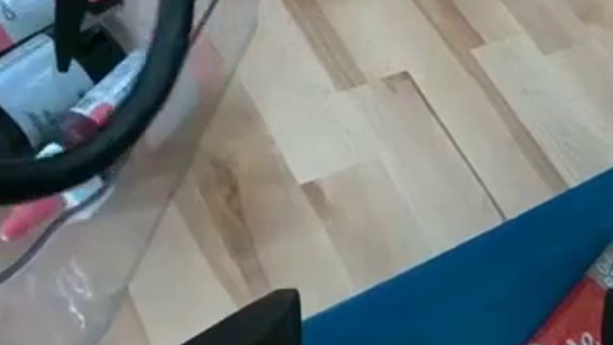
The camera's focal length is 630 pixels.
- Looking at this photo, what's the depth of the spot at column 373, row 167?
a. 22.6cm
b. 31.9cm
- b. 31.9cm
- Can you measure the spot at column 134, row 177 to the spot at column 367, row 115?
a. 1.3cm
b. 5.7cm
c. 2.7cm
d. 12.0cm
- d. 12.0cm
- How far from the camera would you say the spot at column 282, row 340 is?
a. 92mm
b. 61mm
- a. 92mm
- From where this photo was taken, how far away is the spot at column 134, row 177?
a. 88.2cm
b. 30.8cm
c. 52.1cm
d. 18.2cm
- b. 30.8cm
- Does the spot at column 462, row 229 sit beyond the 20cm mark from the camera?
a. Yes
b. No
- a. Yes
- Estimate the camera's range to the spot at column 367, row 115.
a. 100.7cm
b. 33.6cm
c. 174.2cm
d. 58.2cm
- b. 33.6cm
